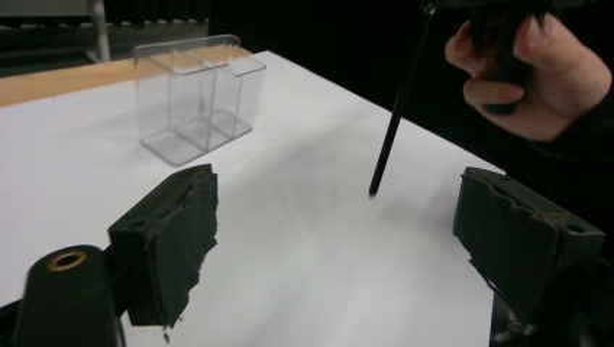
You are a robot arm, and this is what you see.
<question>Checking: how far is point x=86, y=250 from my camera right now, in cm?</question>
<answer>6.2 centimetres.</answer>
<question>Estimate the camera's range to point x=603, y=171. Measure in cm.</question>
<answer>25.7 centimetres.</answer>
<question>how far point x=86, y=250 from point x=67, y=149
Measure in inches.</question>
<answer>12.0 inches.</answer>
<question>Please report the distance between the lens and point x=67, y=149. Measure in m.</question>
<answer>0.300 metres.</answer>
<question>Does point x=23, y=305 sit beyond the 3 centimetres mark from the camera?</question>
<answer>Yep.</answer>
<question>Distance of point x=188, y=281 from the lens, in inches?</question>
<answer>3.1 inches.</answer>
